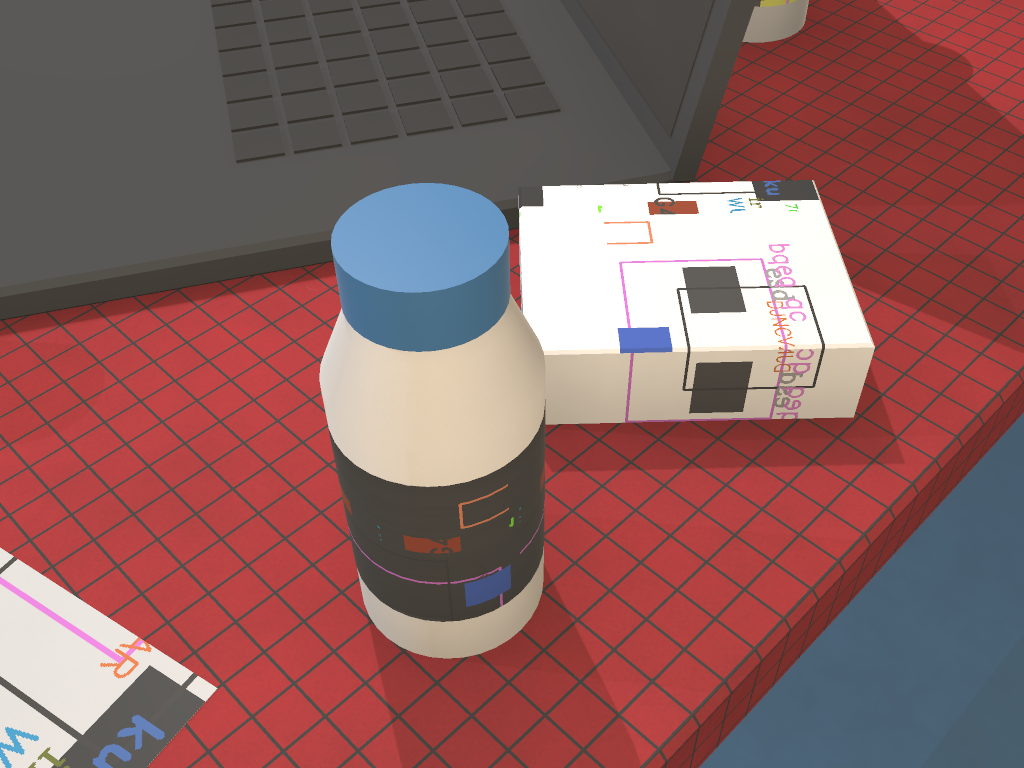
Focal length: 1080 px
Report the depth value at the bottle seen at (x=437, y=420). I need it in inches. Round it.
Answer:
7 inches
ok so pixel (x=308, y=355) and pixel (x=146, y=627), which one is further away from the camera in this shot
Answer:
Pixel (x=308, y=355)
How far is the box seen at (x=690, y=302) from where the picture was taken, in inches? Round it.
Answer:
11 inches
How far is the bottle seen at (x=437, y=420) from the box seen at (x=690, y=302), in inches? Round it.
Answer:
4 inches
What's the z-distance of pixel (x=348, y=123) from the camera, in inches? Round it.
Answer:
15 inches
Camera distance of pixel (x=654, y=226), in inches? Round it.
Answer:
12 inches
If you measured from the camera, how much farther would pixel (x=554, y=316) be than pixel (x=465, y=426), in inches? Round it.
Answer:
3 inches
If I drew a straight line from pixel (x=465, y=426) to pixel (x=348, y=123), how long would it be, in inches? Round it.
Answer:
8 inches
